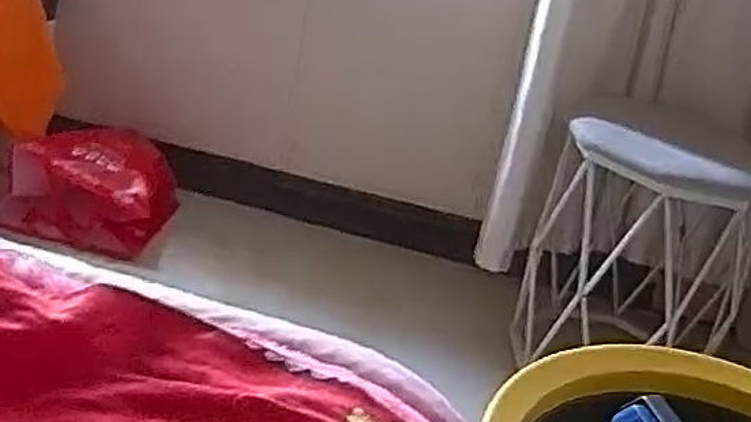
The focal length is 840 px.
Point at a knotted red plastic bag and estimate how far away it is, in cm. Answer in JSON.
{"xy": [83, 187], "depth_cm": 154.2}
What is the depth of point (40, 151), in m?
1.568
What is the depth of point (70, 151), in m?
1.612
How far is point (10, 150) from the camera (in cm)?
159.0
